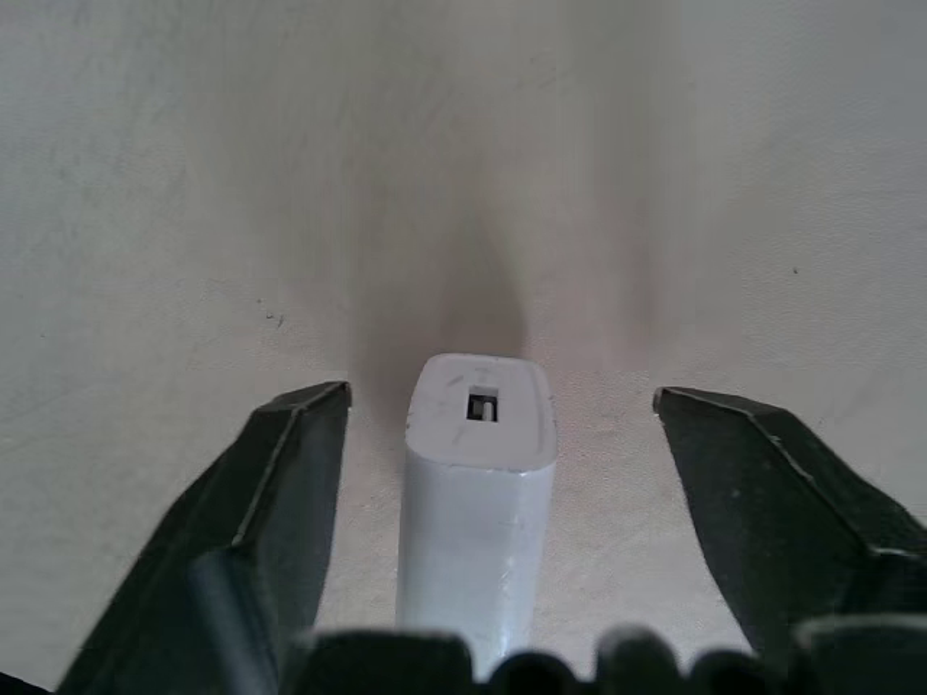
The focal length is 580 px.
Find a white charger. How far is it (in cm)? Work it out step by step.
Pixel: (481, 430)
Edges: (401, 511), (546, 520)
Span in pixels = √((546 − 401)² + (520 − 511)²) = 145 px
True span ≈ 2.2 cm
Distance = focal length × true span ÷ span in pixels = 580 × 2.2 ÷ 145 = 8.8 cm
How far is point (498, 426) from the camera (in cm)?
8.9
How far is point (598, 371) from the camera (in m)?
0.121
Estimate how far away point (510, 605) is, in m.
0.089
